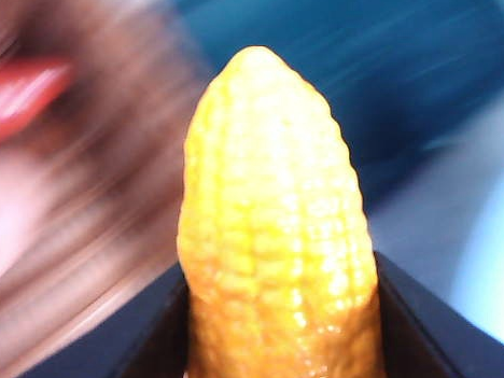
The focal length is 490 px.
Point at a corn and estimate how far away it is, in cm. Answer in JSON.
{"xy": [279, 257], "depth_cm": 9.6}
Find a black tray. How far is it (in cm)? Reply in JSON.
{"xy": [363, 52], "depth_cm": 32.1}
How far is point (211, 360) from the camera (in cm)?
10.1
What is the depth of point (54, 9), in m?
0.22
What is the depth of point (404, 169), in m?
0.32
